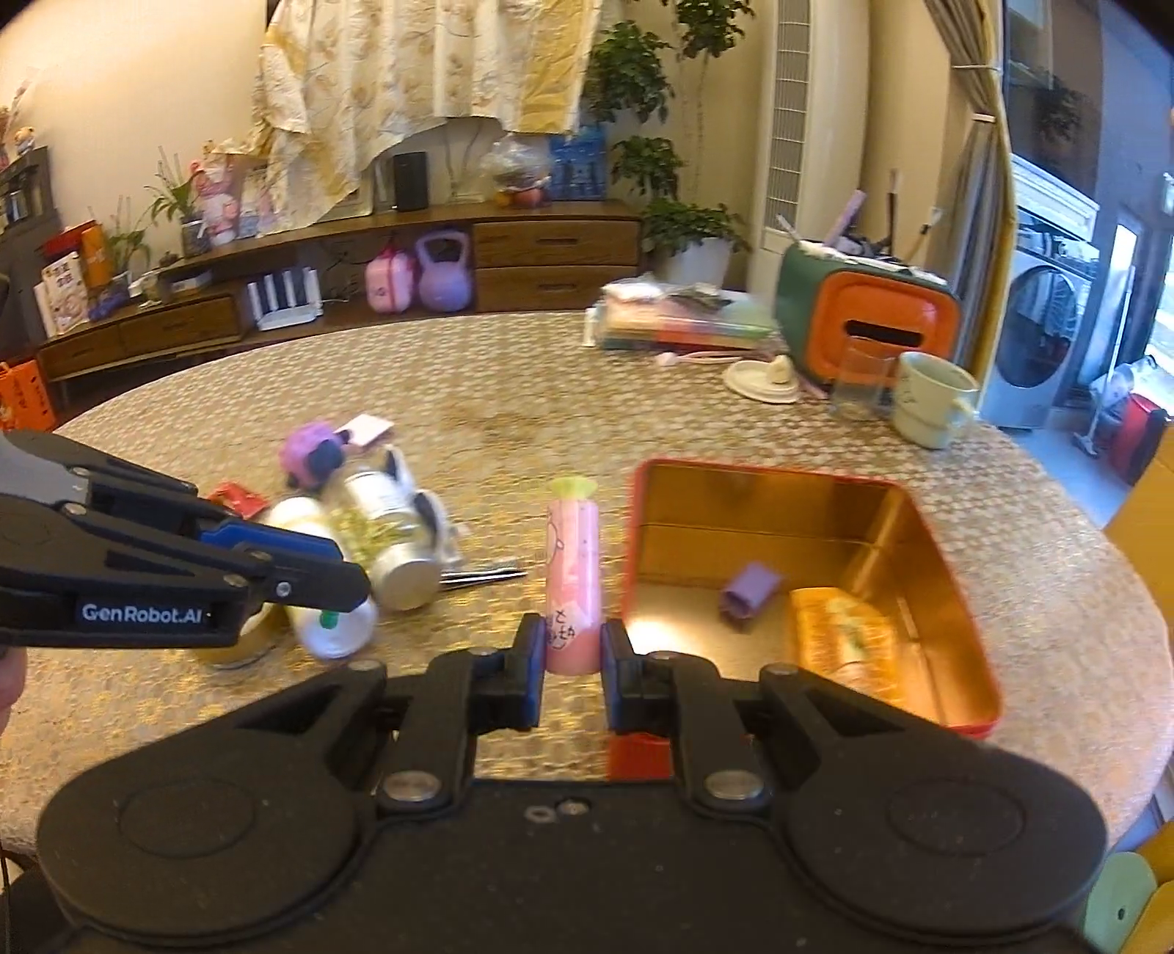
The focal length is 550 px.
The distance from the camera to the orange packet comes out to 10.2 inches.
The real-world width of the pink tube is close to 0.6 inches.
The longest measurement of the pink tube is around 2.2 inches.
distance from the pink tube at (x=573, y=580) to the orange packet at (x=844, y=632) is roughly 7.5 inches
